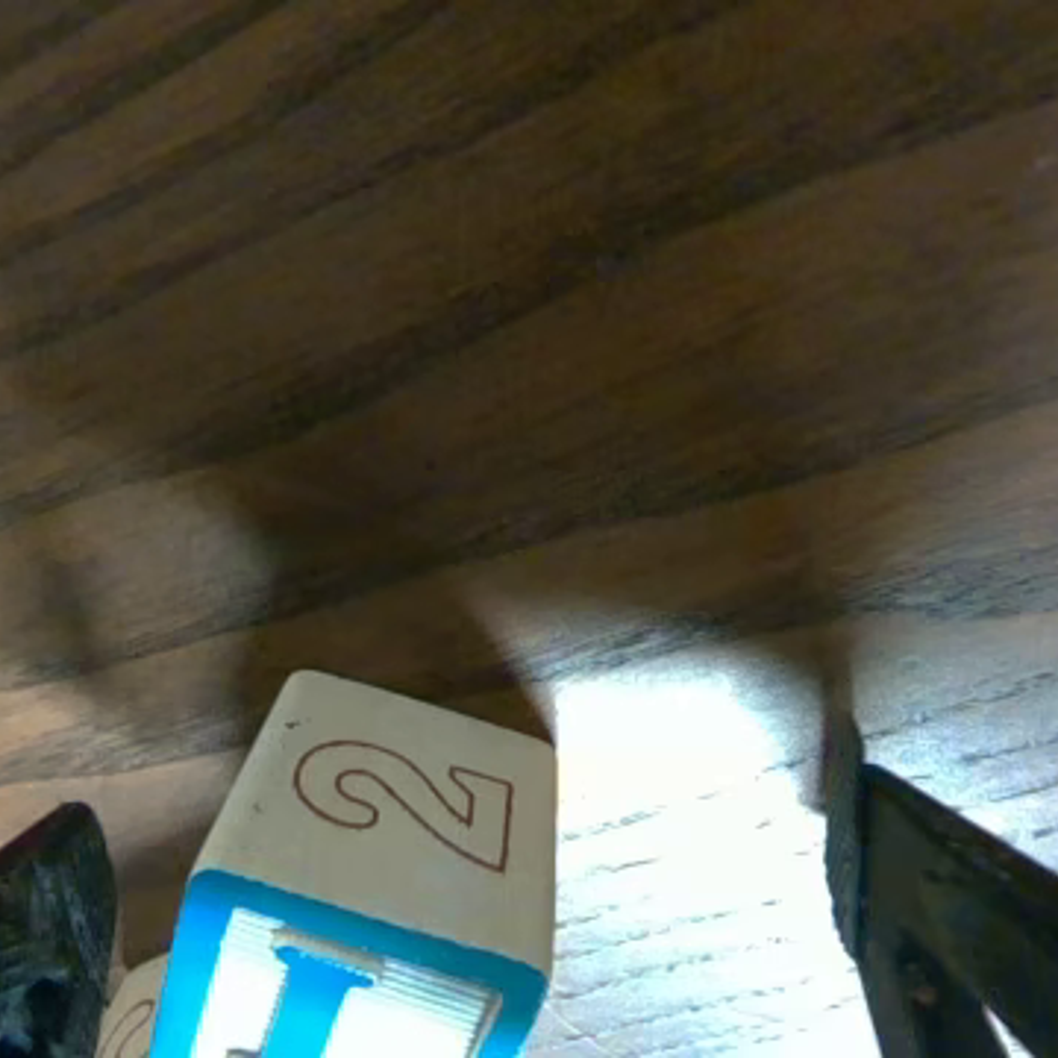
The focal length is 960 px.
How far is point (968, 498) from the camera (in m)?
0.09
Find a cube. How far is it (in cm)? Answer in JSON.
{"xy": [368, 909], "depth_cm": 7.5}
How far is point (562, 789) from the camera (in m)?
0.10
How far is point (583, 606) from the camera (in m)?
0.10
